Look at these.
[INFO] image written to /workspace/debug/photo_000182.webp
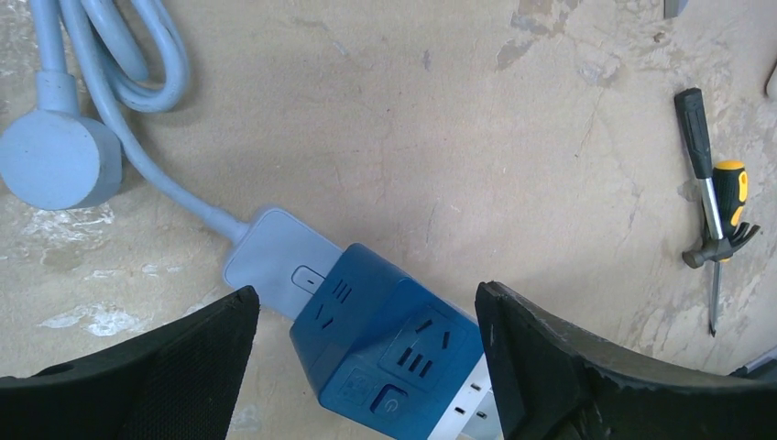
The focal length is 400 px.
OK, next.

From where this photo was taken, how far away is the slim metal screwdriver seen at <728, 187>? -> 35.5 cm
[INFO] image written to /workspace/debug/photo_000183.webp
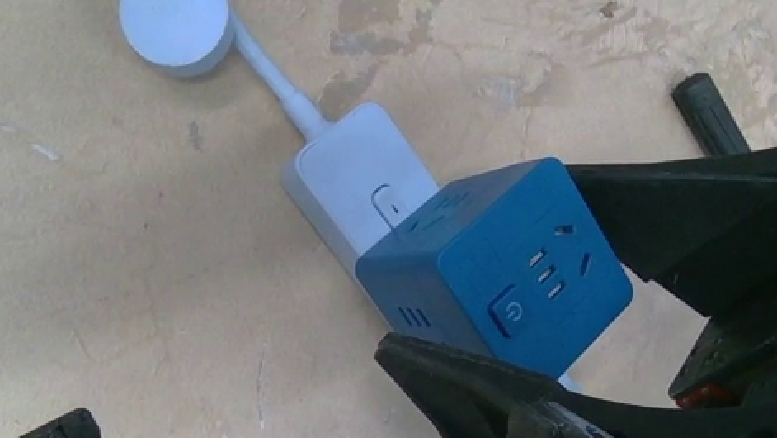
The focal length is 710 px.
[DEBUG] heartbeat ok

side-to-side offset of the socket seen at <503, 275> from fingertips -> Right 5.4 cm
